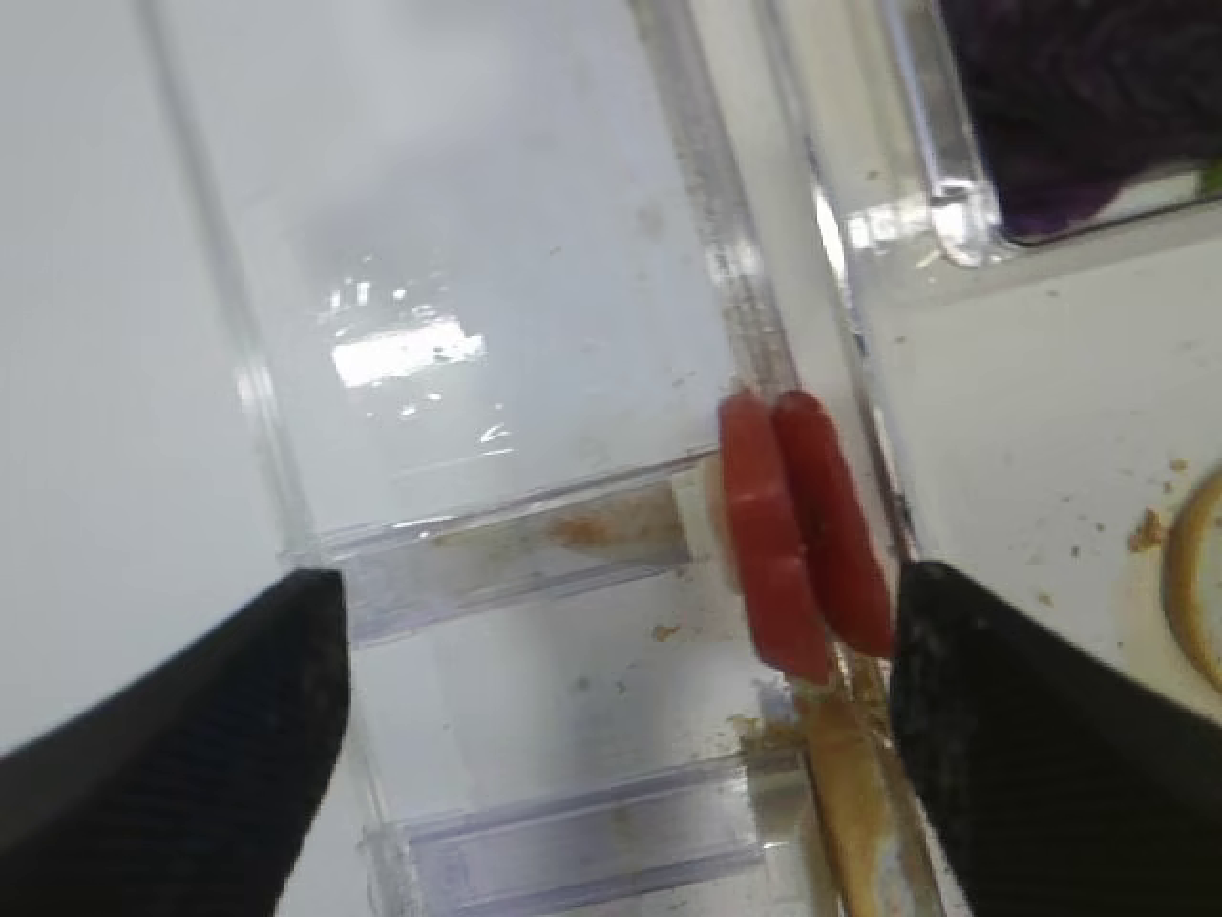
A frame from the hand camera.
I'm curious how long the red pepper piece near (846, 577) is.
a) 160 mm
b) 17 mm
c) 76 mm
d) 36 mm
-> c
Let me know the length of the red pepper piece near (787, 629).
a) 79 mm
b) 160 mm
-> a
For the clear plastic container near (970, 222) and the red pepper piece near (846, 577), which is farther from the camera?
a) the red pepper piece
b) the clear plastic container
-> b
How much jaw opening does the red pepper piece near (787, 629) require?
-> 18 mm.
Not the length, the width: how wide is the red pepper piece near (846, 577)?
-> 16 mm.
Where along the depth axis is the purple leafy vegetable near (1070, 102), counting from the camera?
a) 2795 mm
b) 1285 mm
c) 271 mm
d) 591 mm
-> c
